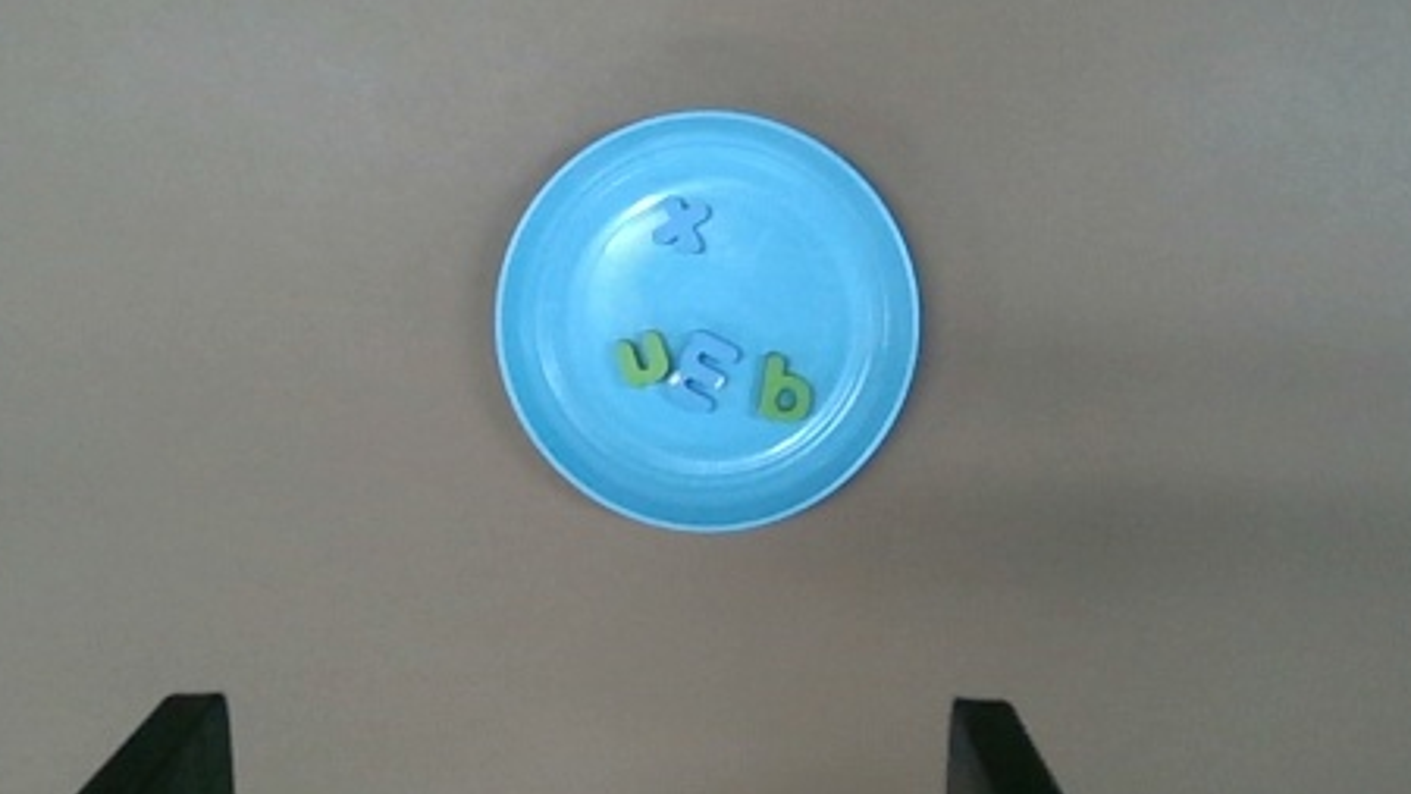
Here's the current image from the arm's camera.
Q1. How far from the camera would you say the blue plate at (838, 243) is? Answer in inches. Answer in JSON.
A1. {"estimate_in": 23.0}

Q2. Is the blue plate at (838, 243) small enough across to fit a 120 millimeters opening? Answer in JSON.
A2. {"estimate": false}

